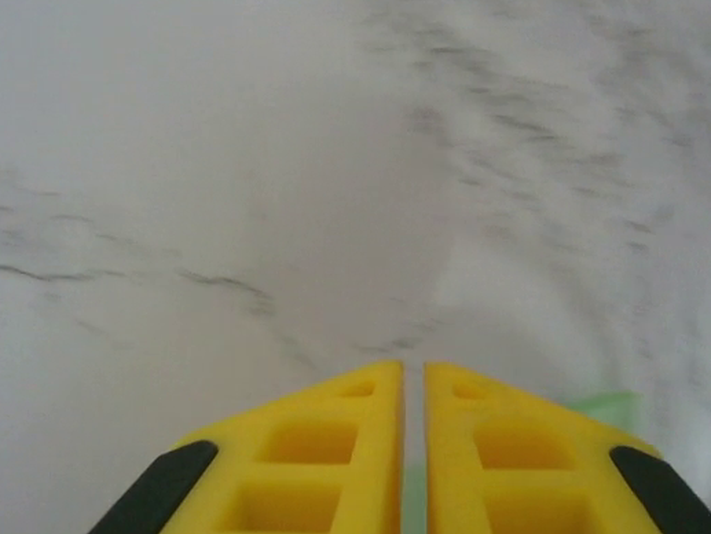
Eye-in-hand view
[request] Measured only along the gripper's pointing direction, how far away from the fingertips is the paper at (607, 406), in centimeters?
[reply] 6.1cm
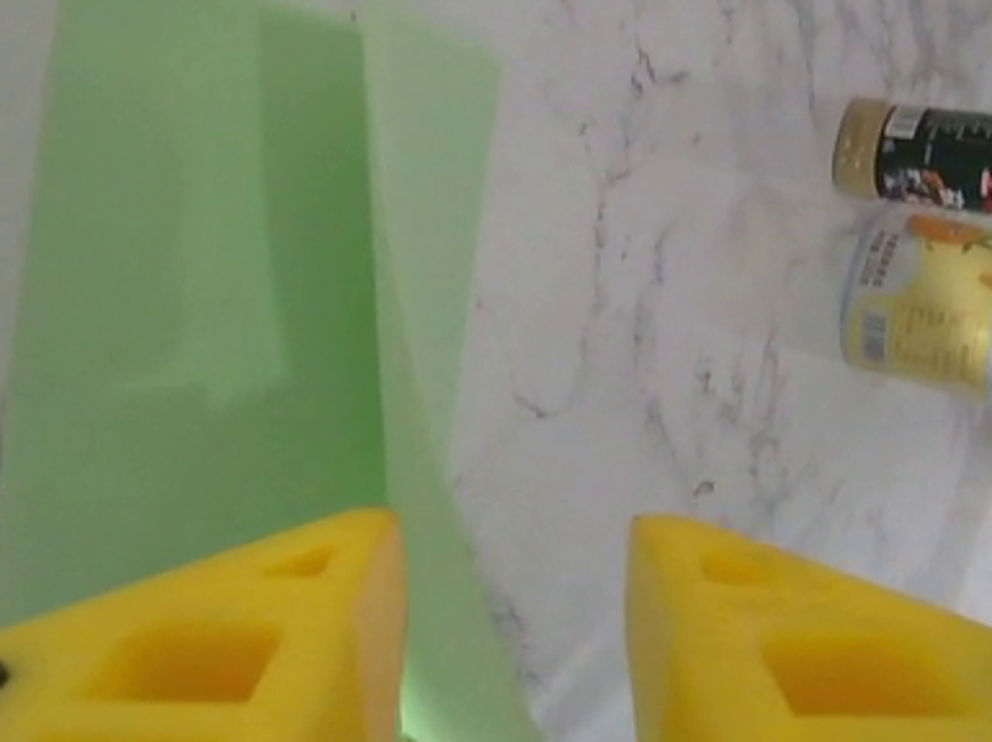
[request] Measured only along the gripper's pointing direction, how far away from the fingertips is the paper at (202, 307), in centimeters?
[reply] 7.2cm
